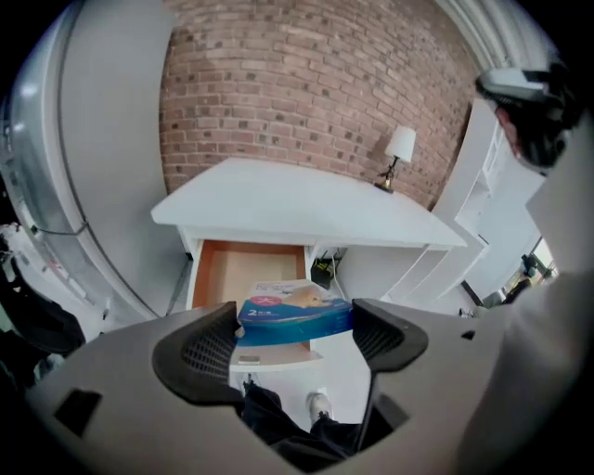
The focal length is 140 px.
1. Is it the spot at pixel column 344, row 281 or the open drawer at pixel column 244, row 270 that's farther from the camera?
Depth comparison of the spot at pixel column 344, row 281 and the open drawer at pixel column 244, row 270: the farther is the spot at pixel column 344, row 281.
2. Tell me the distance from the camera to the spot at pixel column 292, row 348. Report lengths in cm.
The range from the camera to the spot at pixel column 292, row 348 is 26.9 centimeters.
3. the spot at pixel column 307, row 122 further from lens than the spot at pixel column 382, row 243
Yep
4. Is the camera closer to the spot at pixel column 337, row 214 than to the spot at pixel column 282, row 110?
Yep
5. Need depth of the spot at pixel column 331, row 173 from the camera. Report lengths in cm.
Along the camera's viewing axis, the spot at pixel column 331, row 173 is 77.5 centimeters out.
